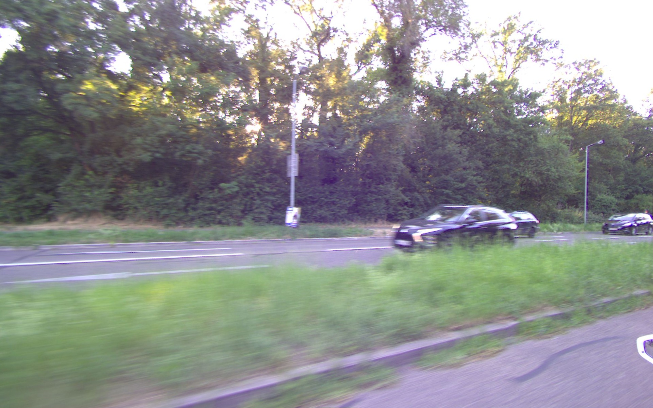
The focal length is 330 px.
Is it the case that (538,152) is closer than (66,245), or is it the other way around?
(66,245)

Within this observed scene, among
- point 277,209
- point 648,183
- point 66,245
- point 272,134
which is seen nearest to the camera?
point 66,245

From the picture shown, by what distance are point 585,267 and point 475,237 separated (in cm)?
206

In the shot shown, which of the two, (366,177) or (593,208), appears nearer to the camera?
(366,177)

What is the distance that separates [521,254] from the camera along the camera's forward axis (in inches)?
256

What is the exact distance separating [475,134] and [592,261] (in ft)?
79.2

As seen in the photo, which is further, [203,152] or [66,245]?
[203,152]

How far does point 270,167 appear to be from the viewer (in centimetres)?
1925

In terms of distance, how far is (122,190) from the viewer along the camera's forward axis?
16.6 meters

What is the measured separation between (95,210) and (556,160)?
1322 inches

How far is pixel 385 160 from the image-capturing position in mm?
21329

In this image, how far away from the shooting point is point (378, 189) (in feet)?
76.8

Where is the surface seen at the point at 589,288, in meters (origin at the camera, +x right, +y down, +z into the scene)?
(4.36, 1.32, 5.60)

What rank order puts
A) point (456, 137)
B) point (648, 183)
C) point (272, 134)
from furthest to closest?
point (648, 183)
point (456, 137)
point (272, 134)

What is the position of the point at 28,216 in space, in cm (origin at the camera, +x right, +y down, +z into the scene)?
(-1539, 49, 1717)

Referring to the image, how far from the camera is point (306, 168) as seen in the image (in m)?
20.6

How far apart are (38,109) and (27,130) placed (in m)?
1.14

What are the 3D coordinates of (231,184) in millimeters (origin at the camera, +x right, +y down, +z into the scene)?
(-5069, -1123, 17473)

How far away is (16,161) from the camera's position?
749 inches

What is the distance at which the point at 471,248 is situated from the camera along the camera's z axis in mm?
7853

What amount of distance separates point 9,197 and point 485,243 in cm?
2145

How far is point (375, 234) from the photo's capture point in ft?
55.6

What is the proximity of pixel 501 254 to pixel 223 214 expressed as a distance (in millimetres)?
14596
